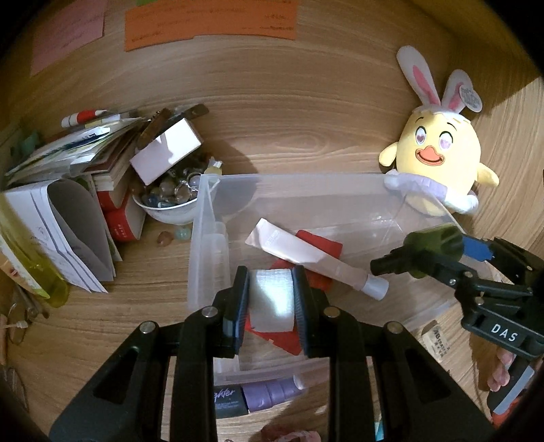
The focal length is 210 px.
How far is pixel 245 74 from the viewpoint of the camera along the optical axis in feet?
0.681

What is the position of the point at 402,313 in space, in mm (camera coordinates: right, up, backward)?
(134, -96, -168)

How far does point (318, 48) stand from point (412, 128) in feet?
0.616

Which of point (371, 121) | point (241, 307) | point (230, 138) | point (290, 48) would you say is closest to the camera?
point (241, 307)

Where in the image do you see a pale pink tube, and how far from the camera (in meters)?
(316, 260), 0.189 meters

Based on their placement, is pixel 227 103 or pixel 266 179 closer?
pixel 266 179

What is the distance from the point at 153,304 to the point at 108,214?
0.103 metres

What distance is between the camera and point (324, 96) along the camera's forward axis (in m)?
0.248

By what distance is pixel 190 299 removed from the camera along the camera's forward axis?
0.316 ft

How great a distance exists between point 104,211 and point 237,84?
209mm

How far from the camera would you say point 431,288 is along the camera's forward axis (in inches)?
7.38

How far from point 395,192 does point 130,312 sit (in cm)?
33.2

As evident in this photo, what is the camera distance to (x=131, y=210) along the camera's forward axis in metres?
0.188

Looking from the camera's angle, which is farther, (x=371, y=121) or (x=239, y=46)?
(x=371, y=121)

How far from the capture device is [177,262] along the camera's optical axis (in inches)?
7.92

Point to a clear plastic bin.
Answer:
(207, 204)

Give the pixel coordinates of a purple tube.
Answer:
(272,391)

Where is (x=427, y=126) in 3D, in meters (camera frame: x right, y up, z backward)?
(0.230, 0.137, -0.221)

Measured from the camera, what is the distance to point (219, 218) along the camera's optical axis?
210 mm

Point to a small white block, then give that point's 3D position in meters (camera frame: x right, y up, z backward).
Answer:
(271,301), at (0.000, -0.041, -0.100)

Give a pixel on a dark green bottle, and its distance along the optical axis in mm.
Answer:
[433, 247], 123 mm

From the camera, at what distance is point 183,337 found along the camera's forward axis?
6.1cm
